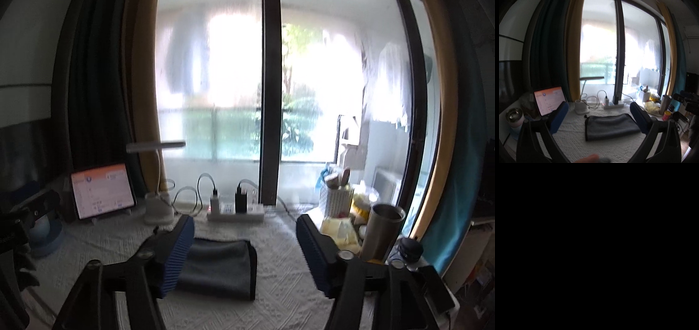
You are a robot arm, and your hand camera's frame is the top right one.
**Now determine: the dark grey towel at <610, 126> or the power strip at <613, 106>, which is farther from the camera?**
the power strip

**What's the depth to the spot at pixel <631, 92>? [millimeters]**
881 mm

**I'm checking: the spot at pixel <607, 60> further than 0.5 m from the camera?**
yes

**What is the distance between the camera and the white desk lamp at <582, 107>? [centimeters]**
53.2 cm

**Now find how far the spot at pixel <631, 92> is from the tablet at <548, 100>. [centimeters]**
87.3 cm

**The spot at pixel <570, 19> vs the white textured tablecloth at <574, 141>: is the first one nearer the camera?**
no

